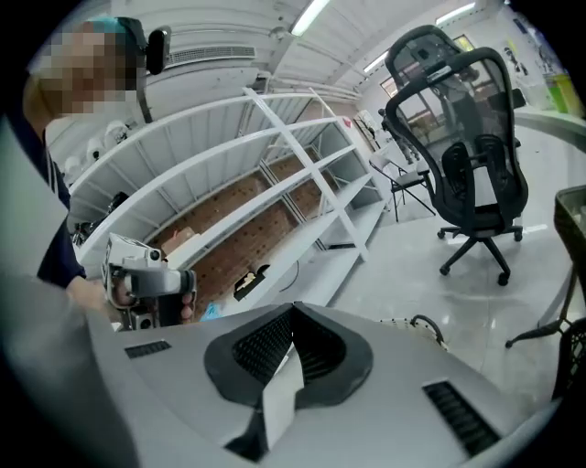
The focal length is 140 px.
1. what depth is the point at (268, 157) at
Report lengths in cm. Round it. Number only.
142
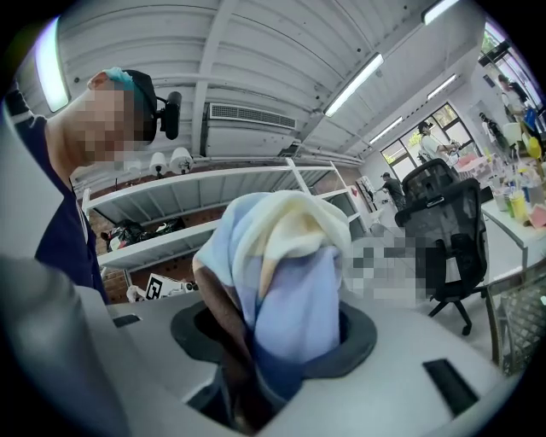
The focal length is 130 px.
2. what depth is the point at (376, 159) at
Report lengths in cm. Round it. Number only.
370
